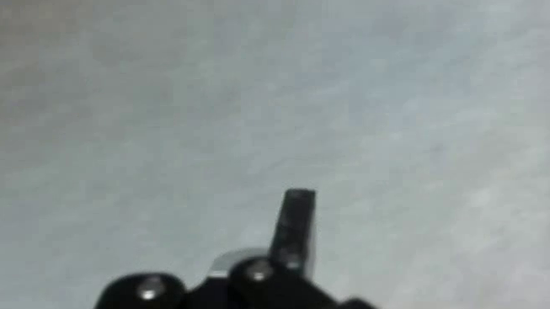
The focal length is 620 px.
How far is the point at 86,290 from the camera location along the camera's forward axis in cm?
27.2

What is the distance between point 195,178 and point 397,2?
0.384 ft

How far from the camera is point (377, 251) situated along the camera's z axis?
11.40 inches

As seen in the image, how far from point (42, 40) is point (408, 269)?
18.8 cm

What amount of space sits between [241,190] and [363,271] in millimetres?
71

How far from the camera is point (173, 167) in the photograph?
0.879ft

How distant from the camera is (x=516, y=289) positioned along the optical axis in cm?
30.7

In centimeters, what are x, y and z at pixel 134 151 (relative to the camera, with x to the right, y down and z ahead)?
(-5.7, -0.1, 26.5)

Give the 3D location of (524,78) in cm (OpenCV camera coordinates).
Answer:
(12.0, -3.7, 28.6)

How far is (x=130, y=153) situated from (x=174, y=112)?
0.025 m

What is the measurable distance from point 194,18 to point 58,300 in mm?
130

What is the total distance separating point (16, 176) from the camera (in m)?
0.259

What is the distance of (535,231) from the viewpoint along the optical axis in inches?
11.91

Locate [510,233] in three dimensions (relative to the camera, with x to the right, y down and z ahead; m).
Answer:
(0.119, 0.040, 0.300)

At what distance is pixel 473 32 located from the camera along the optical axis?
27.8 cm

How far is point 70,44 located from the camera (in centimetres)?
25.4

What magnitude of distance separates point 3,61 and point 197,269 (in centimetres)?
11.3

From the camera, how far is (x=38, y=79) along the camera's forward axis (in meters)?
0.255
